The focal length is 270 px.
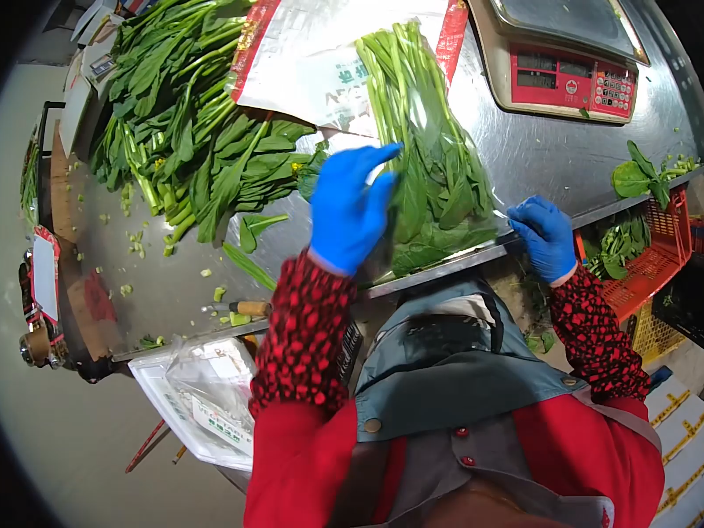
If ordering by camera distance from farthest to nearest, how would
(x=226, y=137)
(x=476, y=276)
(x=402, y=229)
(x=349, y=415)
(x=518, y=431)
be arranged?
1. (x=476, y=276)
2. (x=226, y=137)
3. (x=402, y=229)
4. (x=349, y=415)
5. (x=518, y=431)

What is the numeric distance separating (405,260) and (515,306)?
3.364ft

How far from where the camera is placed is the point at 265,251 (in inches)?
17.80

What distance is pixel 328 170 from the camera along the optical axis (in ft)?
0.851

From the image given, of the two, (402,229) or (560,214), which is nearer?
(560,214)

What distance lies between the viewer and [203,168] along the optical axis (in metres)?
0.387

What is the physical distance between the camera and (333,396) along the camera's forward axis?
11.88 inches

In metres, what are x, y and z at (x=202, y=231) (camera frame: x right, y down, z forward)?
(-0.262, -0.054, 0.416)

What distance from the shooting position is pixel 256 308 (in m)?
0.447

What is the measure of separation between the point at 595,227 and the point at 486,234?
1.920 feet

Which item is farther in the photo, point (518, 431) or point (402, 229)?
point (402, 229)

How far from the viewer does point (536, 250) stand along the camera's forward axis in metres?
0.256

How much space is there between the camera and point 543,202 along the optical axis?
0.823ft

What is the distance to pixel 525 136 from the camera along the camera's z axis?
315 mm

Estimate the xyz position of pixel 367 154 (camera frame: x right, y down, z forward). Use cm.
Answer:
(1.4, -10.3, 24.0)

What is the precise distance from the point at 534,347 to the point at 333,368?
1368 millimetres

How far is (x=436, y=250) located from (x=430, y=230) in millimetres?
30

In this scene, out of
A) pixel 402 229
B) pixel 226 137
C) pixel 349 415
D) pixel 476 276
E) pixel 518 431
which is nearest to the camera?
pixel 518 431

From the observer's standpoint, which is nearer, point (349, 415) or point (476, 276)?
point (349, 415)

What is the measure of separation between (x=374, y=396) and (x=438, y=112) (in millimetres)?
321

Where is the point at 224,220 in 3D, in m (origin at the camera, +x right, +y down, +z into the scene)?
(-0.230, -0.076, 0.443)

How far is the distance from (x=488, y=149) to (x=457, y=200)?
125 mm

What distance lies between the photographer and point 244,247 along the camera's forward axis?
45.2cm
